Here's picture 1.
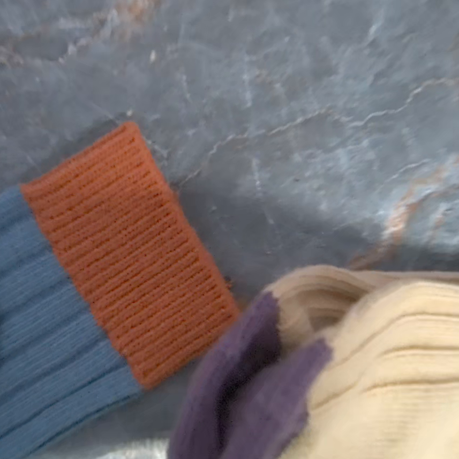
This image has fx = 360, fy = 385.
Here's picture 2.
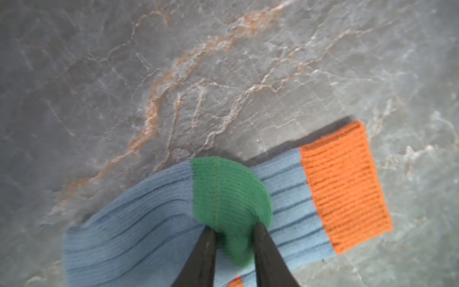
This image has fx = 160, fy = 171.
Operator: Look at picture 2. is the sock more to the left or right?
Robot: Left
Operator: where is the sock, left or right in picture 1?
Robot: Left
